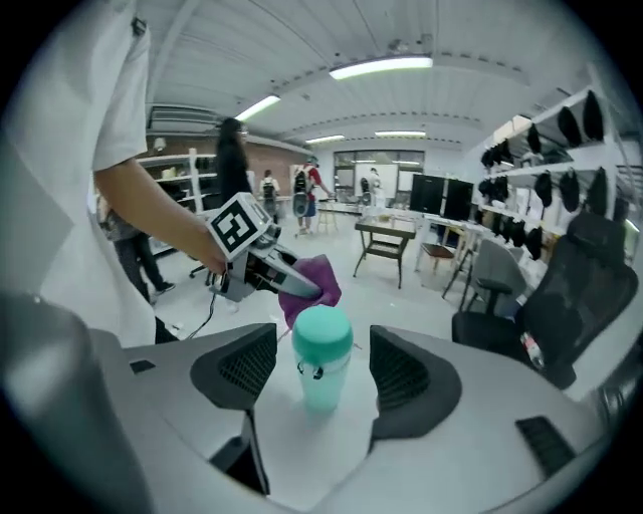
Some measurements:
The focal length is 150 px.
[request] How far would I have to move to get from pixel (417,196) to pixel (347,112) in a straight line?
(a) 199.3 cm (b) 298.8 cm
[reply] b
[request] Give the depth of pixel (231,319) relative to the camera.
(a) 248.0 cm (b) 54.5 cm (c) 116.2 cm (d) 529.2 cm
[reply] c
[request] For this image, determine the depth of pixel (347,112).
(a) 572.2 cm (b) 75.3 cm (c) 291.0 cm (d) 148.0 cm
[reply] c
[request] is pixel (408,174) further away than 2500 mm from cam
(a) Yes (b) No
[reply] a
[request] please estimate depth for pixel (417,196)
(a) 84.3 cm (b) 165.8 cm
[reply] b
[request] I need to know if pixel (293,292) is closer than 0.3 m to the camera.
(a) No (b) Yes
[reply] b
